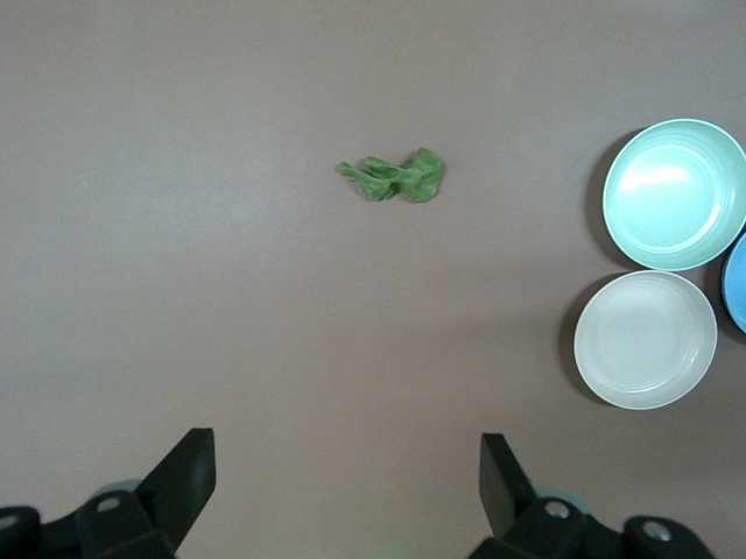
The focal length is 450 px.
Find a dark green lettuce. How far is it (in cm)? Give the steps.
Location: (396, 178)
Edge pixels: (357, 186), (442, 171)
Apparent size = √((442 − 357)² + (186 − 171)²) = 86 px
Physical size ≈ 11.3 cm
Distance = focal length × physical size / apparent size = 450 × 11.3 / 86 = 59.1 cm
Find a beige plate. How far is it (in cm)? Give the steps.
Location: (645, 340)
Edge pixels: (574, 340), (717, 340)
Apparent size = 717 − 574 = 143 px
Physical size ≈ 20.0 cm
Distance = focal length × physical size / apparent size = 450 × 20.0 / 143 = 62.9 cm
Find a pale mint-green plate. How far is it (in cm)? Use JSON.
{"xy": [674, 193], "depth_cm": 60.7}
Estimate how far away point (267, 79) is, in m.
0.592
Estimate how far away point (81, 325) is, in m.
0.635
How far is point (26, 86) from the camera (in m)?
0.591
